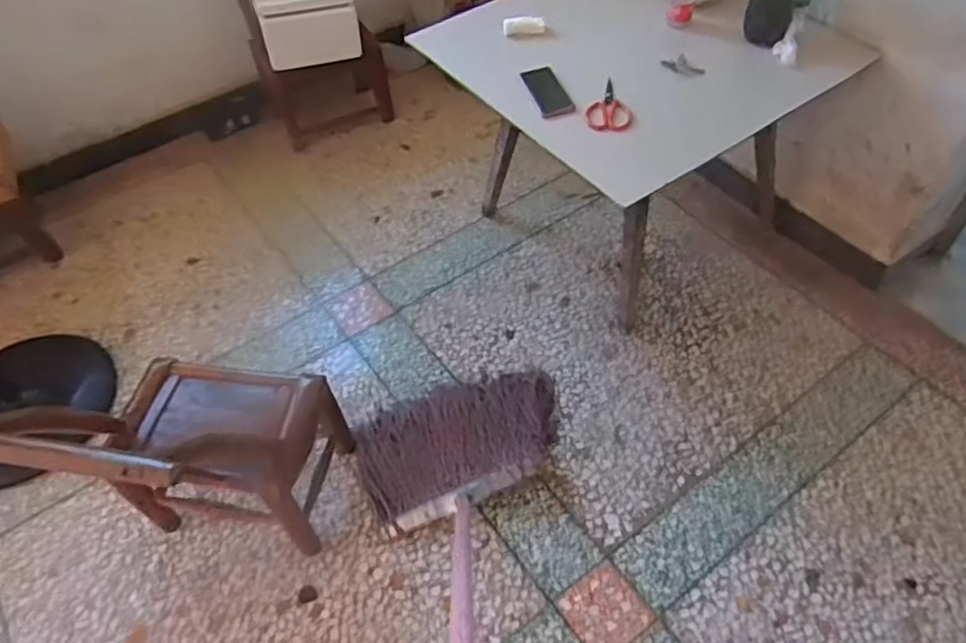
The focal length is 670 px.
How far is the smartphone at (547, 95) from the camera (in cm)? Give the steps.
Opposite edges: (535, 68), (561, 116)
Real size across the line of sight ≈ 11.5 cm
Size in the image = √((561 − 535)² + (116 − 68)²) = 55 px
Distance = focal length × real size / size in the image = 670 × 11.5 / 55 = 140.1 cm
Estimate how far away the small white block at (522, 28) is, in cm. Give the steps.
Opposite edges: (502, 28), (546, 25)
Real size across the line of sight ≈ 10.2 cm
Size in the image = √((546 − 502)² + (28 − 25)²) = 44 px
Distance = focal length × real size / size in the image = 670 × 10.2 / 44 = 155.3 cm
